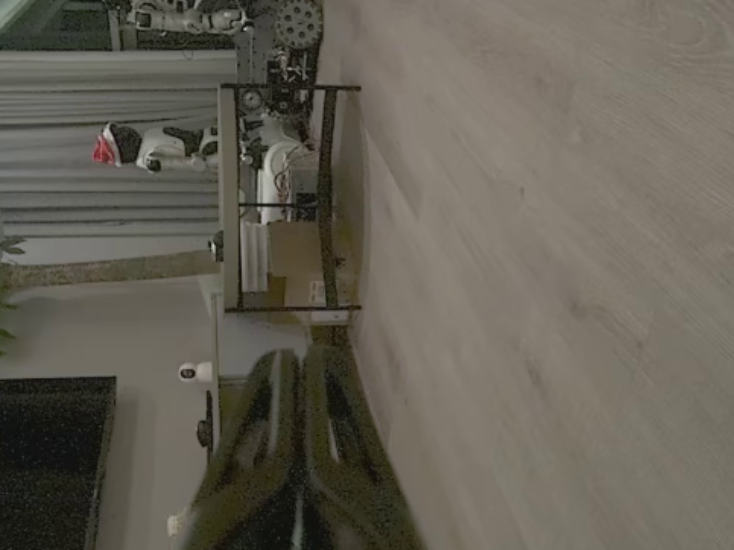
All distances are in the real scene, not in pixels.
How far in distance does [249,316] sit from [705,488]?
2.032 metres

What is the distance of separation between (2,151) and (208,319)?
1595 millimetres

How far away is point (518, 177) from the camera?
4.161 feet

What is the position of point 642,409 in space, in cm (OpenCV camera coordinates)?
(32.2, 15.9, 94.0)

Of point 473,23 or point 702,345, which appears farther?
point 473,23

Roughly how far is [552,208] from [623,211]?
0.200m

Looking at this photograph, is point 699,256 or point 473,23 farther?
point 473,23

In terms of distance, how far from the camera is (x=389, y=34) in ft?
6.883

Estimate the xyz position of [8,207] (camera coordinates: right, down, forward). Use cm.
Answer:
(-193.1, -36.0, 394.0)

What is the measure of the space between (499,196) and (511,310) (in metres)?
0.199

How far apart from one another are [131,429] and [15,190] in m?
1.886

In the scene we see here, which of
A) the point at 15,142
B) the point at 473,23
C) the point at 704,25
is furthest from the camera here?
the point at 15,142

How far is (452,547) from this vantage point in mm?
1746

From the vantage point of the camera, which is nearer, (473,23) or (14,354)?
(473,23)

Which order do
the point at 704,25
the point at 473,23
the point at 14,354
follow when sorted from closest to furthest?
1. the point at 704,25
2. the point at 473,23
3. the point at 14,354

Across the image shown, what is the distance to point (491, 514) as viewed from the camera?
148.1 centimetres

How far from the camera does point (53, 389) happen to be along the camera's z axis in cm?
278.6

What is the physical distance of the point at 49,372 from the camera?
9.611 feet

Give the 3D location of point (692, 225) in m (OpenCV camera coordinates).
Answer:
(0.338, -0.052, 0.830)

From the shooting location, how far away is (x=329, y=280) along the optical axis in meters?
2.576

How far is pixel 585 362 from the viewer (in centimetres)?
107.8

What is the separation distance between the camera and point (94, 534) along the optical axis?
2.303m

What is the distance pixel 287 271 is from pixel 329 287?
160 mm
